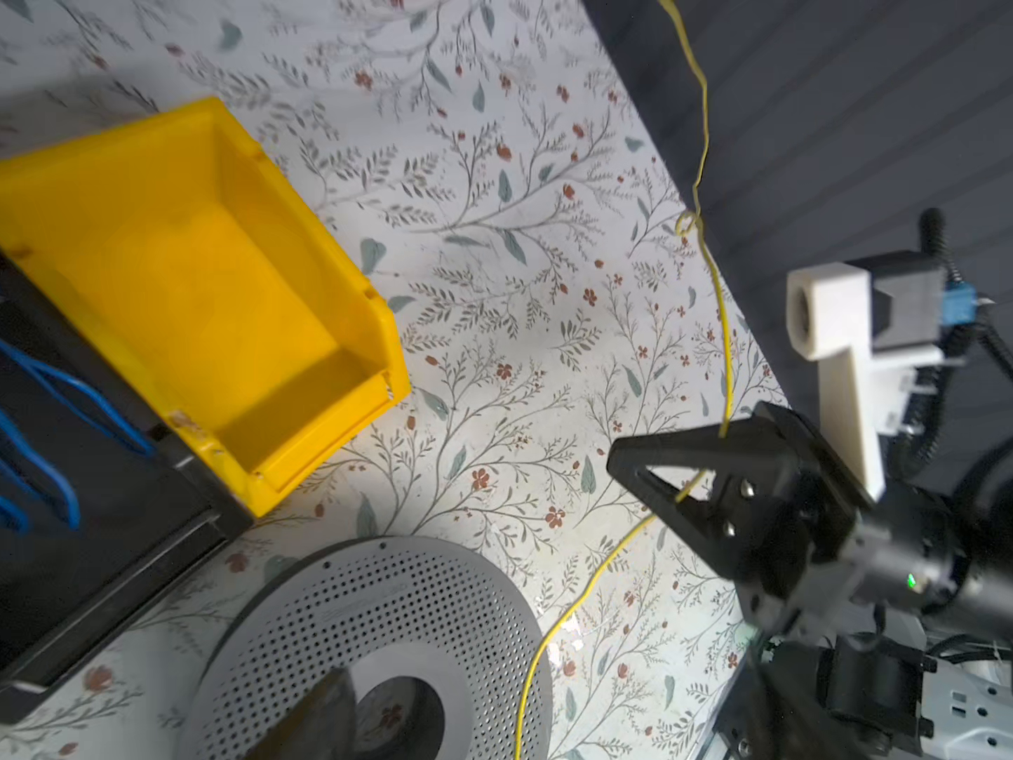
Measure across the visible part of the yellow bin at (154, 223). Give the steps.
True size ≈ 12.3 cm
Edge pixels: (103, 355), (290, 185)
Size in the image = √((290 − 103)² + (355 − 185)²) = 253 px
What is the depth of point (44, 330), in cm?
20.3
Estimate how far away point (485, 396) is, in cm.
39.5
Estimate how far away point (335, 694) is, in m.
0.086
